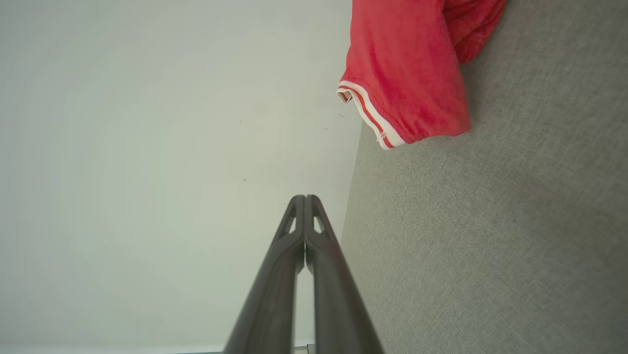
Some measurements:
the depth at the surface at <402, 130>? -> About 16.9 centimetres.
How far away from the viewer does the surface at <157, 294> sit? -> About 78.7 centimetres.
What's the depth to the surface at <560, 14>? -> About 10.2 centimetres.
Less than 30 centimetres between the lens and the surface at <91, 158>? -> Nope.
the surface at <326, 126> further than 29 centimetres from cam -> Yep.
